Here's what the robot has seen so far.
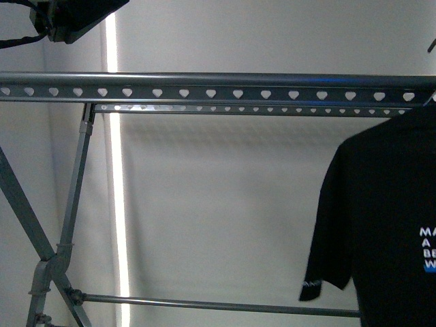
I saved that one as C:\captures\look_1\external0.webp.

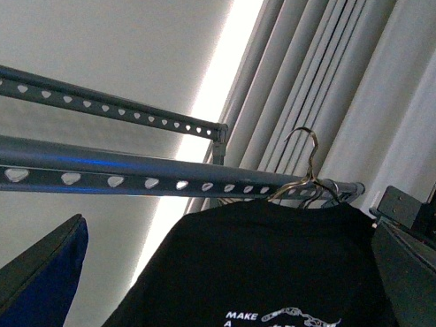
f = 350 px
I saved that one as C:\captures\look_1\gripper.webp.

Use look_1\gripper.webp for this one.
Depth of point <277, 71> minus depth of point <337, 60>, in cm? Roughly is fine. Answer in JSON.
{"answer_cm": 25}

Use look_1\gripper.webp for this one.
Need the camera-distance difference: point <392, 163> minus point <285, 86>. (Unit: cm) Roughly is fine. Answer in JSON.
{"answer_cm": -29}

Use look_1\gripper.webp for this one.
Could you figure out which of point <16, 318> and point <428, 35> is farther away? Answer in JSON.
{"answer": "point <428, 35>"}

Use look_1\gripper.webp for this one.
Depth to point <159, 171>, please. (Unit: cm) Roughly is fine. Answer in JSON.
{"answer_cm": 42}

